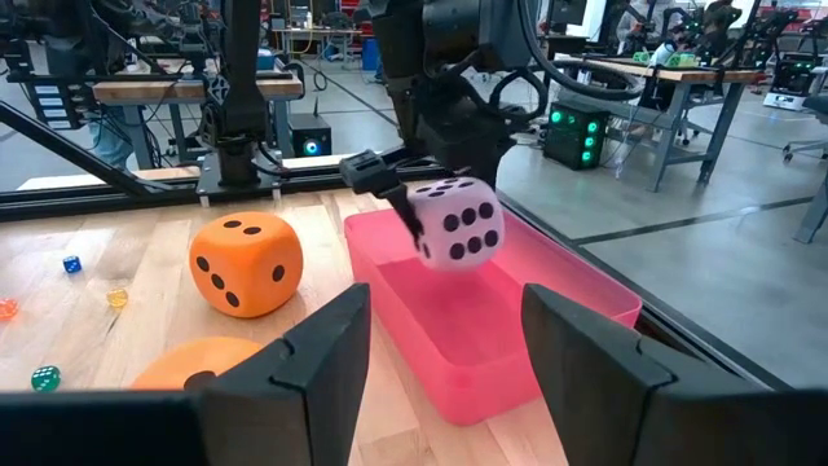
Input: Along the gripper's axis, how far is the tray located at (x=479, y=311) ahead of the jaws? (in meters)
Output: 0.28 meters in the pointing direction.
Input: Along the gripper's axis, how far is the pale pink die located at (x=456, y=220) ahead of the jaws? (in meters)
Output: 0.26 meters in the pointing direction.
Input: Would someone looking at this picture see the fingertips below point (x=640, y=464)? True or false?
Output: False.
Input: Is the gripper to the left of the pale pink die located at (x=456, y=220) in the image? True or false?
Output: true
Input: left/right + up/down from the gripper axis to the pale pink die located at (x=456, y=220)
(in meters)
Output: Move the gripper 0.03 meters right and 0.07 meters down.
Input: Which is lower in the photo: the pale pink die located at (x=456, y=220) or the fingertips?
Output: The fingertips are lower in the photo.
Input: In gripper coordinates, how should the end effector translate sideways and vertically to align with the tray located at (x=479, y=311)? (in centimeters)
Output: To center the tray located at (x=479, y=311) on the tool axis, the gripper moves 6 centimeters right and 17 centimeters down.
